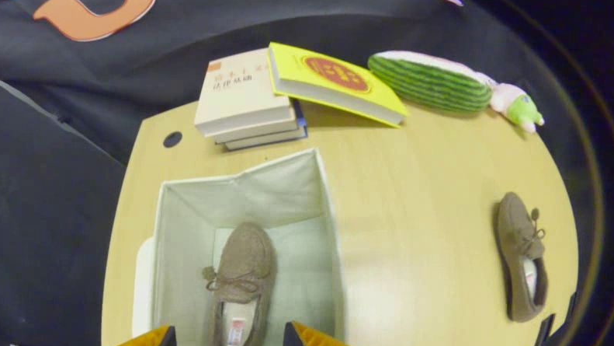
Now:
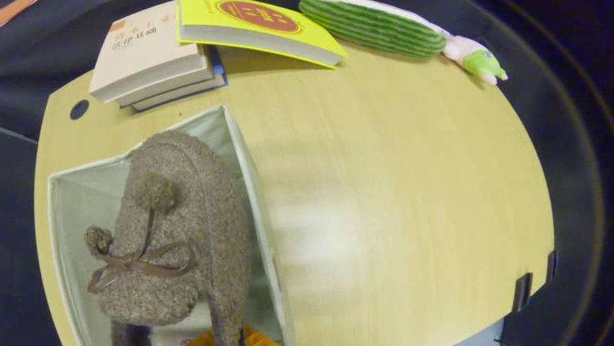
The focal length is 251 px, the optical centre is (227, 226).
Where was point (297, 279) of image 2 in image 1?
[358, 307]
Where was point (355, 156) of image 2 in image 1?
[412, 206]
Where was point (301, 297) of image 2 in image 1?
[354, 327]
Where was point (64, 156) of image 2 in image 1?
[153, 179]
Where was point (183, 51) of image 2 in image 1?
[277, 102]
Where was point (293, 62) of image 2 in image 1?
[363, 120]
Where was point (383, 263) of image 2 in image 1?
[428, 301]
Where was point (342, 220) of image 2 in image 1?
[397, 261]
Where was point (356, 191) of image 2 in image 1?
[411, 236]
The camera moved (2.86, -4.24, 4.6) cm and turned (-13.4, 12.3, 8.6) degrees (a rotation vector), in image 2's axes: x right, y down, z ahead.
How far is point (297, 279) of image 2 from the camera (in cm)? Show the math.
Match in image 1: (358, 307)
Lens distortion: too large to triangulate
Estimated depth ≈ 31.3 cm
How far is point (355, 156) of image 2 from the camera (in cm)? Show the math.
Match in image 1: (412, 206)
Lens distortion: too large to triangulate
Estimated depth ≈ 30.7 cm
